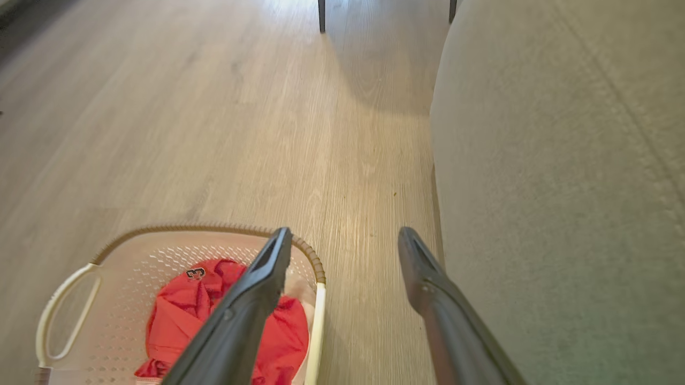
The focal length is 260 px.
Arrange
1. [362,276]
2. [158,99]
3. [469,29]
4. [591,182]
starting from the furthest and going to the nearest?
[158,99] > [362,276] > [469,29] > [591,182]

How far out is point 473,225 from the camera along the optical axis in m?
0.252

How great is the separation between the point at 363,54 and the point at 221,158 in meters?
0.490

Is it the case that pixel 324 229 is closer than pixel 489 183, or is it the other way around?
pixel 489 183

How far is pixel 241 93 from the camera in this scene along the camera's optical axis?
2.376 ft

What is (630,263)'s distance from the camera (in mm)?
113

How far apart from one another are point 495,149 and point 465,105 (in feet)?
0.286

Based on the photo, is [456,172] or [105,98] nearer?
[456,172]

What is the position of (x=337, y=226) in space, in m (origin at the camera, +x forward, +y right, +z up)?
(0.477, -0.006, -0.063)

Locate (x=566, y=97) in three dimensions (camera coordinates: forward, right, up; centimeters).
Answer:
(15.3, 13.4, 5.6)

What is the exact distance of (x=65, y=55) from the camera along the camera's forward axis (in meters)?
1.018

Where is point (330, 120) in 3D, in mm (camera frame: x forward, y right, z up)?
(627, -25, 170)

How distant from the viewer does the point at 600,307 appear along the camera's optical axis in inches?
4.81

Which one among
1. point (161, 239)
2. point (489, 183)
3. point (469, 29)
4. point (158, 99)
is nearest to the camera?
point (489, 183)

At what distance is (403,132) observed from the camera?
579 mm

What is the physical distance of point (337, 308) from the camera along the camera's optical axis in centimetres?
40.7

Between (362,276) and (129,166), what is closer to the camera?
(362,276)

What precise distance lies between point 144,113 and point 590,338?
0.952 m

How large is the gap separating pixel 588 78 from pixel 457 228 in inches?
7.19

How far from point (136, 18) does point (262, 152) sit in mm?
1113

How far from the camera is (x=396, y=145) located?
56.3 cm

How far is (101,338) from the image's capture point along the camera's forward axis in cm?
29.9

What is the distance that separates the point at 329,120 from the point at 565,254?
1.795 feet
